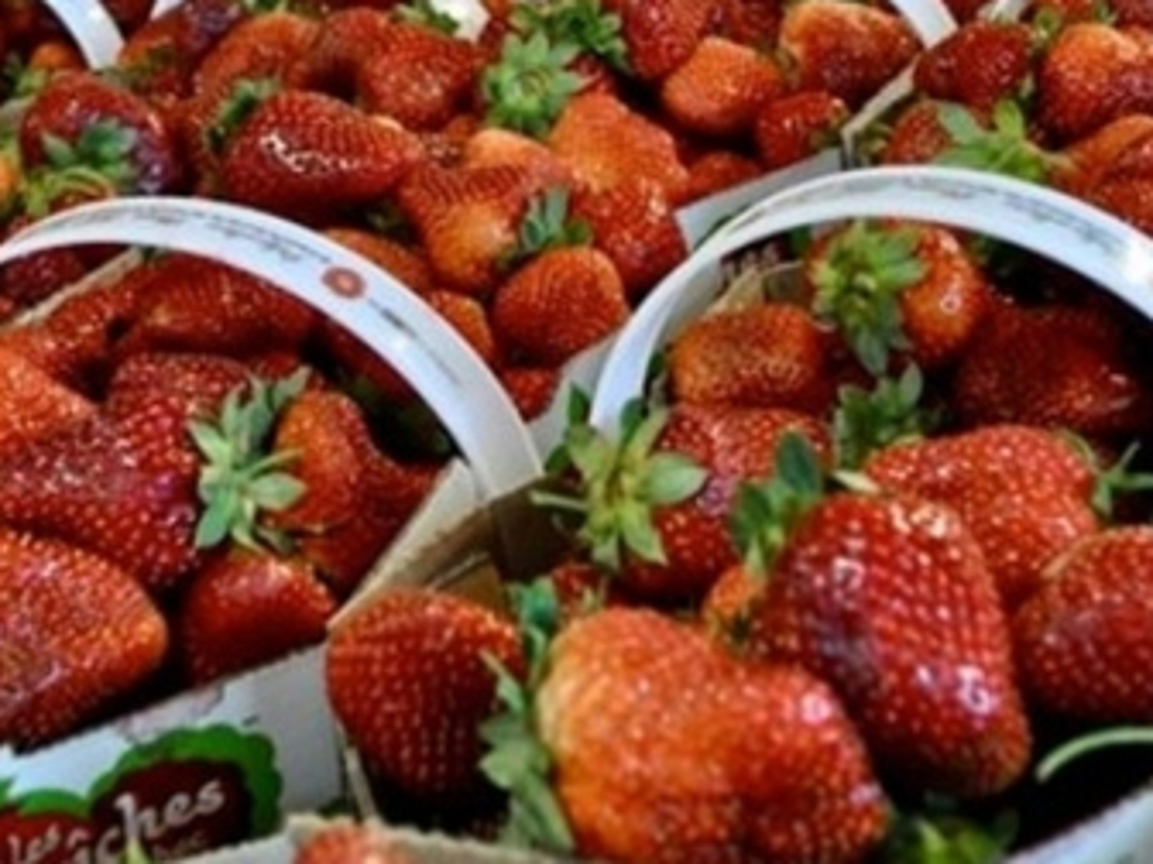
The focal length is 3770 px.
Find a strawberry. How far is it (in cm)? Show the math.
Position in the image: (904, 639)
Edge pixels: (814, 505), (1000, 790)
Span in the image = sqrt((1000 - 814)^2 + (790 - 505)^2) = 340 px
True span ≈ 4.5 cm
Depth = focal length * true span / span in the image = 3770 * 4.5 / 340 = 49.9 cm
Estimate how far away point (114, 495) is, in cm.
60.0
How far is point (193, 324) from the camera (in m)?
0.69
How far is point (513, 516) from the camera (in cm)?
60.9
